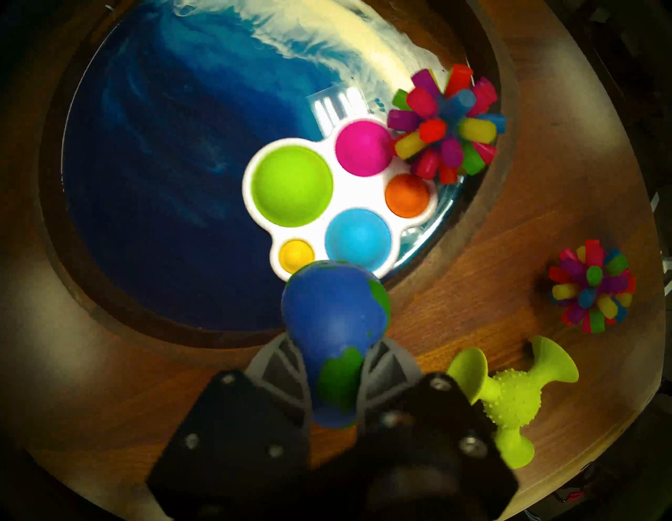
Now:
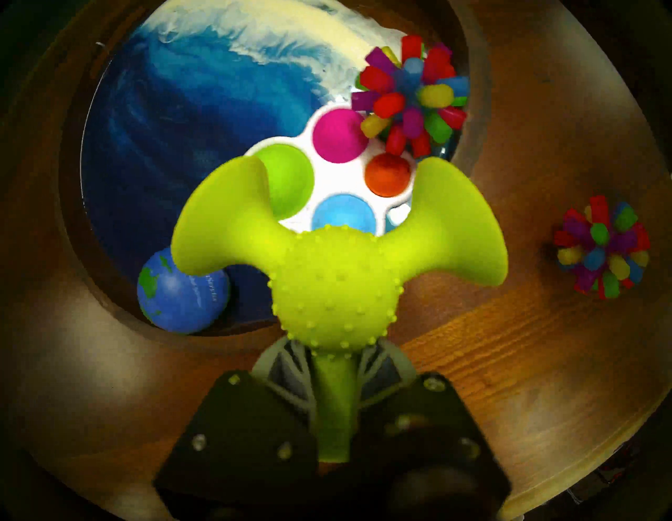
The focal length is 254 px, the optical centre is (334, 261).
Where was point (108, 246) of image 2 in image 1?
[85, 231]
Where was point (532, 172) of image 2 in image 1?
[534, 209]
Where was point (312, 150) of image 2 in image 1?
[334, 158]
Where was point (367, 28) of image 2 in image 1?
[400, 43]
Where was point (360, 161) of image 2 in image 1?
[382, 178]
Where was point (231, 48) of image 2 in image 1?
[254, 35]
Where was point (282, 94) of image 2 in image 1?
[305, 93]
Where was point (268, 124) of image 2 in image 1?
[286, 121]
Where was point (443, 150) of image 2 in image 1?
[462, 179]
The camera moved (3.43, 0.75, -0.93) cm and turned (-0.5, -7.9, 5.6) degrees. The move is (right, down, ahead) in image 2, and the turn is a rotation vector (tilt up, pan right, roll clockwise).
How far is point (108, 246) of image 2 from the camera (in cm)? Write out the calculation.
In image 1: (85, 231)
Lens distortion: too large to triangulate
Depth ~ 23.1 cm
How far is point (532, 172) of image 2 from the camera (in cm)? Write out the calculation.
In image 1: (534, 209)
Lens distortion: too large to triangulate
Depth ~ 18.7 cm
